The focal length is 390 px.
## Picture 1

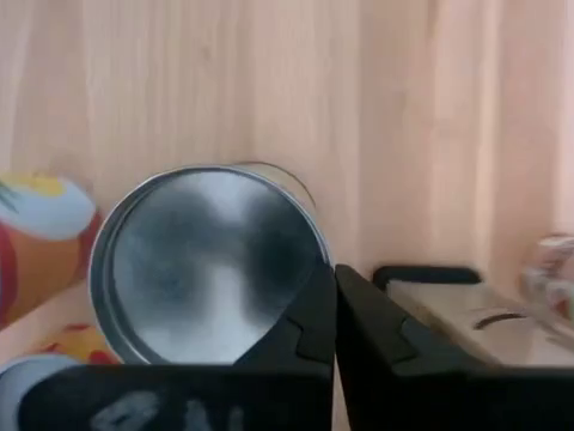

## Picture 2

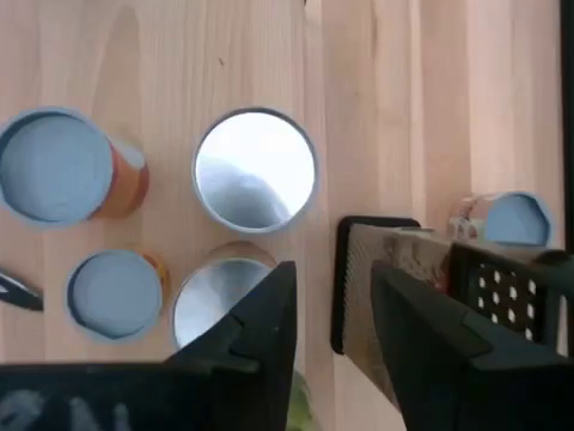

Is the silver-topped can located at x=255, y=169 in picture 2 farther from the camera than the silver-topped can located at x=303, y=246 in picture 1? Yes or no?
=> Yes.
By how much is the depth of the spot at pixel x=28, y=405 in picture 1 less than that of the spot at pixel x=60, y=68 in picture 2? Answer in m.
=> 0.25 meters.
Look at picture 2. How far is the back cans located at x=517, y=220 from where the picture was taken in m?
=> 0.32 meters.
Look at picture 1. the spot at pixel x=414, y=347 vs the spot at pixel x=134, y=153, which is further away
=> The spot at pixel x=134, y=153.
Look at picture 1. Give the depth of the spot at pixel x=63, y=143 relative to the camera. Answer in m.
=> 0.22 meters.
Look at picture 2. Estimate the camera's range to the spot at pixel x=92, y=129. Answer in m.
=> 0.22 meters.
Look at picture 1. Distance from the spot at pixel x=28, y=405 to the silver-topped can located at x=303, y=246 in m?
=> 0.09 meters.
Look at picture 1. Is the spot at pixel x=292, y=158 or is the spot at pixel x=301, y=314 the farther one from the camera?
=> The spot at pixel x=292, y=158.
